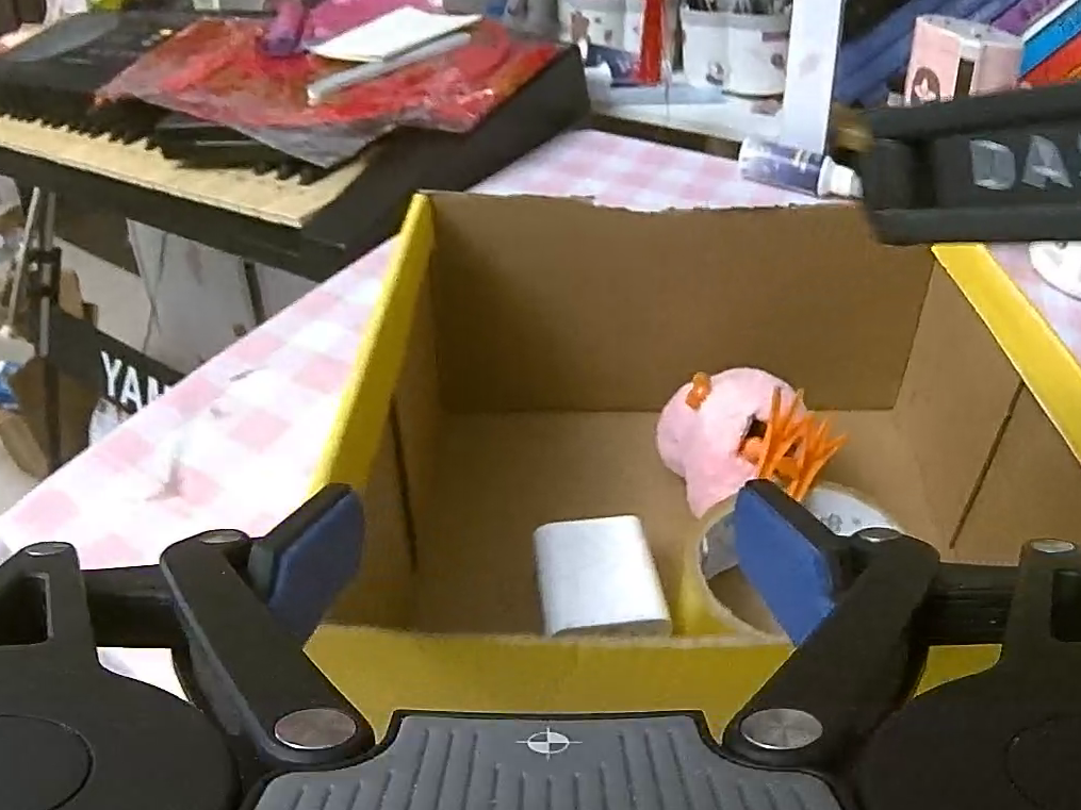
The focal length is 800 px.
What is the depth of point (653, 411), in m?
0.387
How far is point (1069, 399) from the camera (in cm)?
22.5
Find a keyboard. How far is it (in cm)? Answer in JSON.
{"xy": [176, 170], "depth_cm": 62.4}
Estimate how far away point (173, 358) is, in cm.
132.1
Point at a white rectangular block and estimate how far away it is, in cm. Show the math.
Location: (600, 577)
Edge pixels: (537, 585), (657, 573)
Size in pixels = sqrt((657 - 537)**2 + (585 - 573)**2) = 121 px
True size ~ 4.3 cm
Depth = focal length * true size / size in pixels = 800 * 4.3 / 121 = 28.4 cm
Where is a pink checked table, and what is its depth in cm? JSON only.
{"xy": [209, 433], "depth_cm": 36.9}
